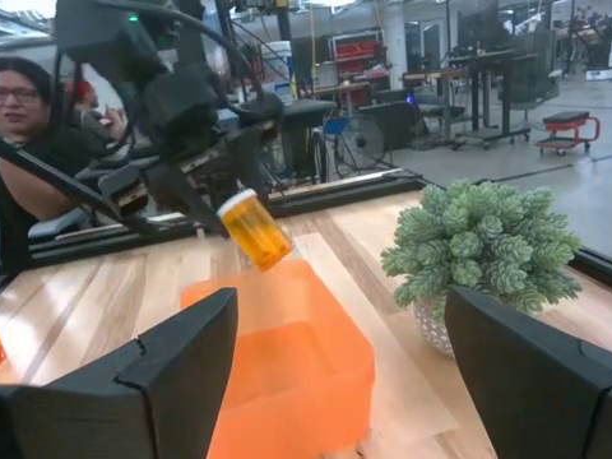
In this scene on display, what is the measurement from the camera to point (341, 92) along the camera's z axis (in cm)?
356.8

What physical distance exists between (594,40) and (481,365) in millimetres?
4633

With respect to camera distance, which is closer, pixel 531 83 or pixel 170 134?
pixel 170 134

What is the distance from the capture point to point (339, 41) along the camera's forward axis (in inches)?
135.18

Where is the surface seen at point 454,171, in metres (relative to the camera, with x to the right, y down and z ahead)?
(1.202, -0.469, 3.358)

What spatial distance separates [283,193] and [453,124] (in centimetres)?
331.3

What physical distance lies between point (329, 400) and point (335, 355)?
0.08 metres

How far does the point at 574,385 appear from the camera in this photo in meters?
0.06

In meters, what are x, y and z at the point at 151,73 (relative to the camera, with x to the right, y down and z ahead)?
(-0.132, -0.133, 0.350)

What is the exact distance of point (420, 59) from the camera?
139.46 inches

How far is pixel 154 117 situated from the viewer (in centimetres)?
33.8

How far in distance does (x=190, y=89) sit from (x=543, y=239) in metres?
0.29

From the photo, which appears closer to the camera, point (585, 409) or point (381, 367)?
point (585, 409)

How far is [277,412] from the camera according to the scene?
0.853 ft

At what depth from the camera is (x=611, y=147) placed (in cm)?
338.6

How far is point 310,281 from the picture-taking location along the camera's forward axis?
1.325ft
